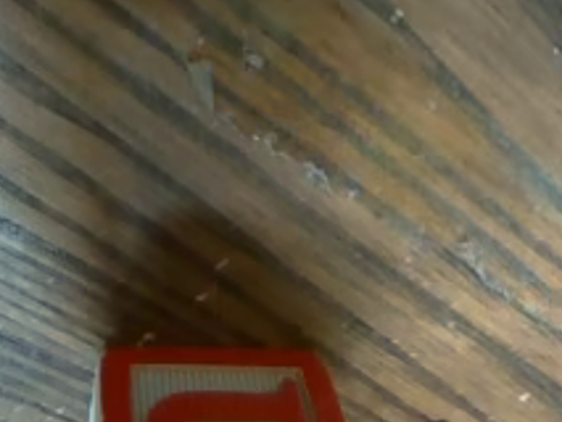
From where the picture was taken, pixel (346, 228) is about 4.2 in away.
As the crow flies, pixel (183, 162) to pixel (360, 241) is 1.0 in.
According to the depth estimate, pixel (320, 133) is 3.8 in from the camera.
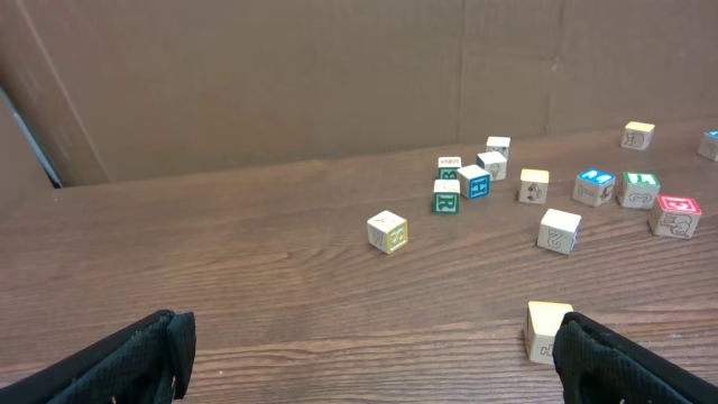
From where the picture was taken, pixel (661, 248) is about 13.7 in away.
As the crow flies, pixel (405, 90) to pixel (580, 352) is 21.4 in.
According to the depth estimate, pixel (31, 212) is 22.4 in from the camera.
